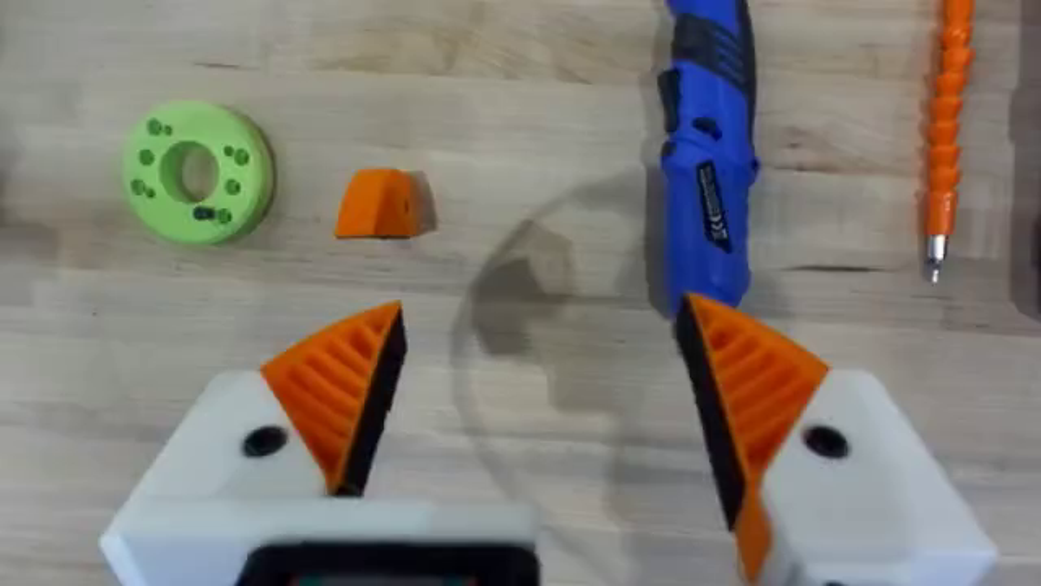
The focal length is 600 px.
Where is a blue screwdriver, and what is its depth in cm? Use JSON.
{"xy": [706, 147], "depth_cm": 32.9}
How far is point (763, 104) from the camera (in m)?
0.365
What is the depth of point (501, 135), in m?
0.374
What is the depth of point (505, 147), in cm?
37.5
